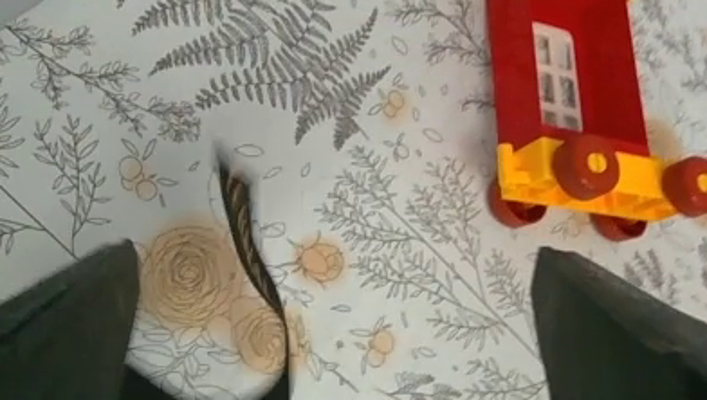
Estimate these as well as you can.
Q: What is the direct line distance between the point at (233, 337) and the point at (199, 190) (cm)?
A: around 6.1 cm
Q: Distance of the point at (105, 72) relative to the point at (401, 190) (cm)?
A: around 13.7 cm
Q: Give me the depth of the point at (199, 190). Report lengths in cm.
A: around 31.3 cm
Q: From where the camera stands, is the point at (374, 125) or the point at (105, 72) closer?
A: the point at (105, 72)
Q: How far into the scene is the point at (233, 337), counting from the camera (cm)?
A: around 31.0 cm
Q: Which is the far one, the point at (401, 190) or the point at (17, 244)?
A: the point at (401, 190)
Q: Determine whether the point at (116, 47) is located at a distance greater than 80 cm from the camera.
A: no
